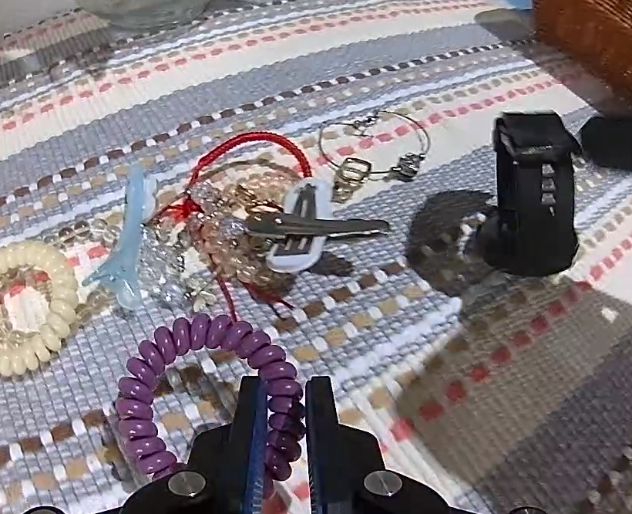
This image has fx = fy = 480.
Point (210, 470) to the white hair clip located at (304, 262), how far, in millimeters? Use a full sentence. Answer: Taking depth into account, point (210, 470) and the white hair clip located at (304, 262) are 93 millimeters apart.
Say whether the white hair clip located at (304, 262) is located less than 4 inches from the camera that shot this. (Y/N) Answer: N
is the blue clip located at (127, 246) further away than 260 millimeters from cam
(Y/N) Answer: N
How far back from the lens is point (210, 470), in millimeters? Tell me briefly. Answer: Point (210, 470) lies at roughly 84 millimeters from the camera.
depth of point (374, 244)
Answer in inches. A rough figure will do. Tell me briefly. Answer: Along the camera's viewing axis, point (374, 244) is 8 inches out.
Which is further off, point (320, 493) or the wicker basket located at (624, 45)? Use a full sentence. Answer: In terms of distance to the camera, between point (320, 493) and the wicker basket located at (624, 45) the larger belongs to the wicker basket located at (624, 45).
